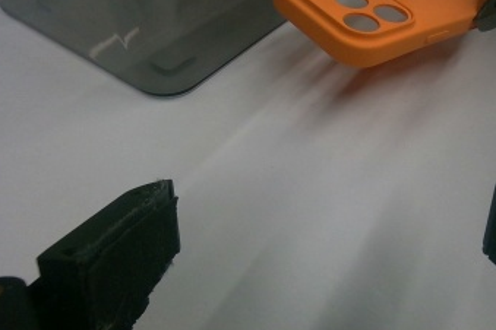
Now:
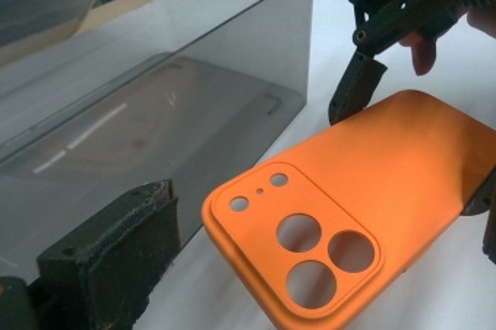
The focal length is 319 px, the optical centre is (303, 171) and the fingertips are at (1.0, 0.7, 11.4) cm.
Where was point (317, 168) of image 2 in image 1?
out of view
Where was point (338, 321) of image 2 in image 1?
[383, 42]
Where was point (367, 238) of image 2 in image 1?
[402, 9]
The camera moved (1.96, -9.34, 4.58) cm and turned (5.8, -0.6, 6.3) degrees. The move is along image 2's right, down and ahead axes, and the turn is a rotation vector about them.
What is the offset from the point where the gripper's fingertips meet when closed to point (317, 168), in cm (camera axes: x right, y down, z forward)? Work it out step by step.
In image 1: out of view, so can't triangulate
Estimated depth ≈ 14.6 cm
Right of the camera = (x − centre x) × depth / focal length = (317 − 303) × 14.6 / 319 = 0.6 cm
Down from the camera = (y − centre y) × depth / focal length = (168 − 171) × 14.6 / 319 = -0.1 cm
Offset = (right, down, depth) − fingertips = (0.6, -0.1, 14.6) − (1.0, 0.7, 11.4) = (-0.4, -0.8, 3.2) cm
Would the fingertips close on that exact spot? no
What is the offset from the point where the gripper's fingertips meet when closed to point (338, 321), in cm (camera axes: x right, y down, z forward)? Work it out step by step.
In image 1: (383, 42)
Lens distortion: small
With the camera's turn undone = (383, 42) rotated by (-5.8, 0.6, -6.3) degrees = (371, 70)
Shift in y = 70 − 321 = -251 px
Pixels from centre = 70 − 171 = -101 px
Depth = (focal length × move down − pixels from centre × move ahead) / shift = (319 × (-9.34) − (-101) × 4.58) / (-251) = (-2979.46 − (-462.58)) / (-251) = -2516.88 / (-251) = 10.0 cm
Right of the camera = (x − centre x) × depth / focal length = (338 − 303) × 10.0 / 319 = 1.1 cm
Down from the camera = (y − centre y) × depth / focal length = (321 − 171) × 10.0 / 319 = 4.7 cm
Offset = (right, down, depth) − fingertips = (1.1, 4.7, 10.0) − (1.0, 0.7, 11.4) = (0.1, 4.0, -1.4) cm
Would the fingertips close on that exact spot? no
